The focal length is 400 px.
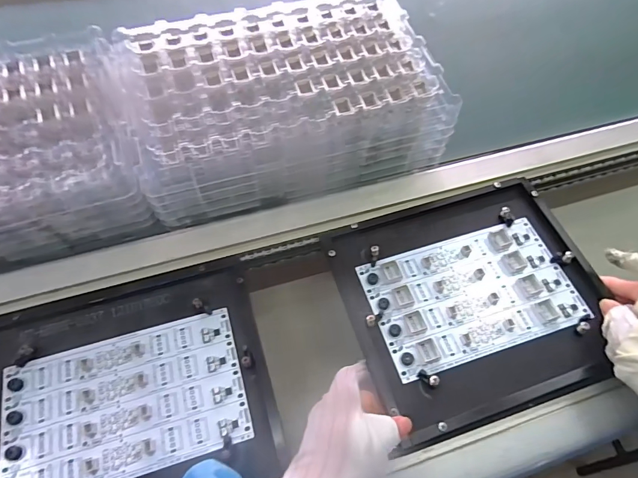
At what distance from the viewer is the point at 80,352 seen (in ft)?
1.25

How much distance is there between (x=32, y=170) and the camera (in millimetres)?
390

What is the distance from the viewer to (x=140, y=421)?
35.2cm

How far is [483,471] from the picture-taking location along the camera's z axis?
0.33 meters

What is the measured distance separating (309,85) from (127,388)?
0.35m

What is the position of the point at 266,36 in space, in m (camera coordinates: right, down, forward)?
(-0.059, -0.230, 0.475)

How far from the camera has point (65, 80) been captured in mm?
433

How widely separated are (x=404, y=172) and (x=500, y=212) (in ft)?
0.40

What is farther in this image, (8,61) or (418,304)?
(8,61)

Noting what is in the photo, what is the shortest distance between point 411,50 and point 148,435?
1.572ft

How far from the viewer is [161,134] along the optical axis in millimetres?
406

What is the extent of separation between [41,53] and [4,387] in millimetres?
343

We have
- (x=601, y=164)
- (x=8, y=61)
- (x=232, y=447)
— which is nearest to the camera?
(x=232, y=447)

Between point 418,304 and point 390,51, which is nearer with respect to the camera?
point 418,304

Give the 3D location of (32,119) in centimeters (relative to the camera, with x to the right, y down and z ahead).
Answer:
(-28.0, -11.6, 40.8)

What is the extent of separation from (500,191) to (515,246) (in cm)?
7.7

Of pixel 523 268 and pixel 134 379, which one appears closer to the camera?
pixel 134 379

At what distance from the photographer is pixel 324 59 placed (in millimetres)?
456

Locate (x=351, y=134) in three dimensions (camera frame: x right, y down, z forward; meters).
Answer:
(0.034, -0.109, 0.425)

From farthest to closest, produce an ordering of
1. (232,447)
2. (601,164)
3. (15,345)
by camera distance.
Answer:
(601,164), (15,345), (232,447)

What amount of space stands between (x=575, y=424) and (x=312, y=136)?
0.38m

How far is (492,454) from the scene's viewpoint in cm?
34.0

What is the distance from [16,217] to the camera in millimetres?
377
